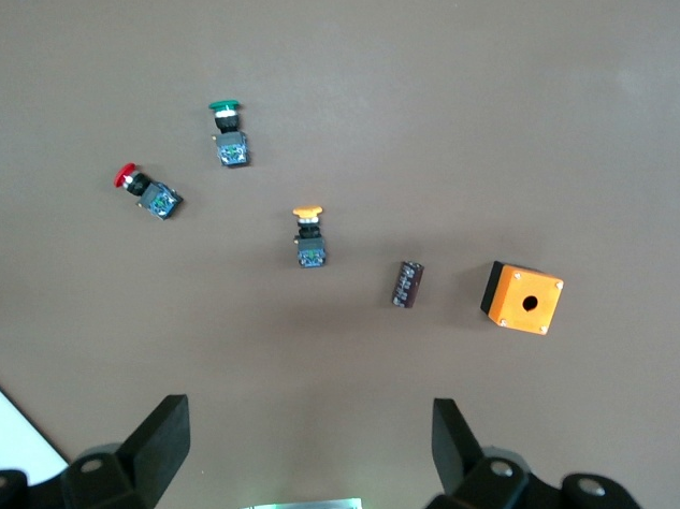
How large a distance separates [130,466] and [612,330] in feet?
2.31

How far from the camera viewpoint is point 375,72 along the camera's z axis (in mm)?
539

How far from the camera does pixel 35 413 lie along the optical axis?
2.022 ft

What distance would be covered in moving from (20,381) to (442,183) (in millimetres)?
673

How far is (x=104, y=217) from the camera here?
56.2 cm

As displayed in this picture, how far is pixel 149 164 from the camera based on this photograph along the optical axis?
21.70 inches

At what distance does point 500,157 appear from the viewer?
0.57 m

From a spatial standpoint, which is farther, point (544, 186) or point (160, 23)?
point (544, 186)

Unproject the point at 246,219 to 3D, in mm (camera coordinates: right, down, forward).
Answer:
(-128, -48, 571)

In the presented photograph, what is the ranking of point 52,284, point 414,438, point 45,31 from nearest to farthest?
point 45,31
point 52,284
point 414,438

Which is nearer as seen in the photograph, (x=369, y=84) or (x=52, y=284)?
(x=369, y=84)

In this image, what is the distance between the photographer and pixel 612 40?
543 millimetres

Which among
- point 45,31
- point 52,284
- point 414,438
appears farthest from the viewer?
point 414,438

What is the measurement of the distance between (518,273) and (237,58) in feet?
1.49

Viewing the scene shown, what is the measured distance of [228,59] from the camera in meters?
0.53

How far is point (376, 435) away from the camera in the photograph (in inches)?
25.51

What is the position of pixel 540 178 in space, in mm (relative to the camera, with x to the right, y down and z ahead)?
(280, -106, 576)

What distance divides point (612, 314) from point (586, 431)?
0.20m

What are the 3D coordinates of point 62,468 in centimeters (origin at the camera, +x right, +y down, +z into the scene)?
(-42.1, 32.6, 62.6)

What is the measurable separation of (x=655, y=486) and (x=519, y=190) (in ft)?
1.87

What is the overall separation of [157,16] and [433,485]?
79.1cm

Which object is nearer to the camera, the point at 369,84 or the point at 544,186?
the point at 369,84

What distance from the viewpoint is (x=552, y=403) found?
65.0 cm
